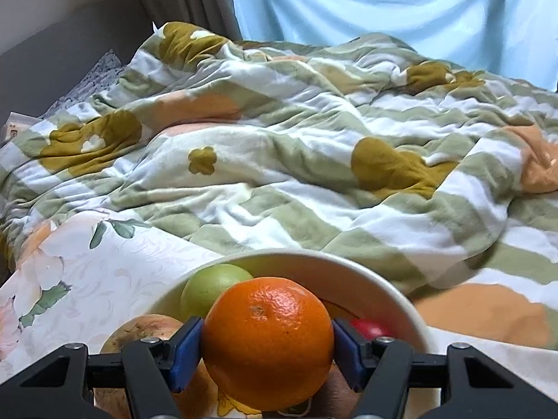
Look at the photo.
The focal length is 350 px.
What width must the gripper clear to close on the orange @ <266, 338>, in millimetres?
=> 47 mm.
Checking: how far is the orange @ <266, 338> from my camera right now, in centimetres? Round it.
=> 11 cm.
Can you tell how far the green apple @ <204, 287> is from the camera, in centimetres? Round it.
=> 20 cm.
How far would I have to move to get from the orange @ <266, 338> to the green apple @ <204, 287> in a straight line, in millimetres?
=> 93 mm.
